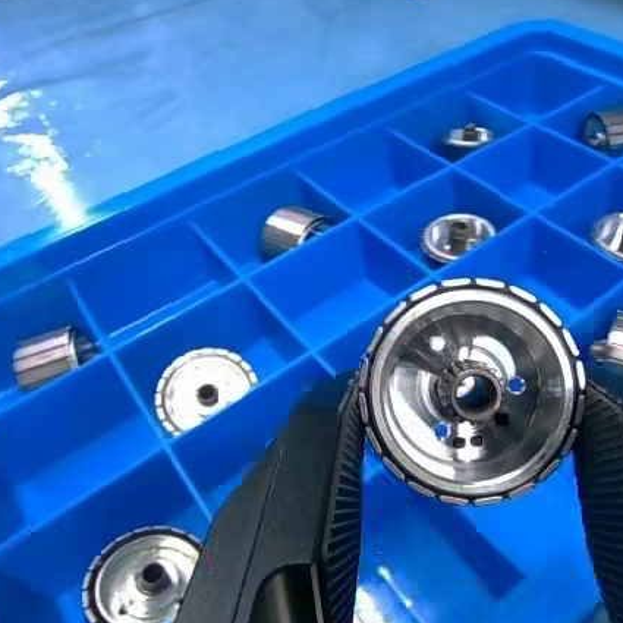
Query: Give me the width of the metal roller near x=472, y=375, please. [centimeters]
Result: 3.4 cm
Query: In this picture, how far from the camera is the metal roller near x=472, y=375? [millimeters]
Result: 91 mm
